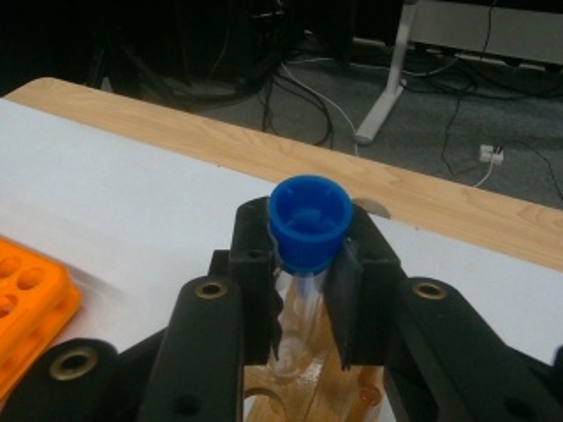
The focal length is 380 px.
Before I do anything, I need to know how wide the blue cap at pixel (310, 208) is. Around 1.7 cm.
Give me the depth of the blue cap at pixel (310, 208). Around 9.0 cm.
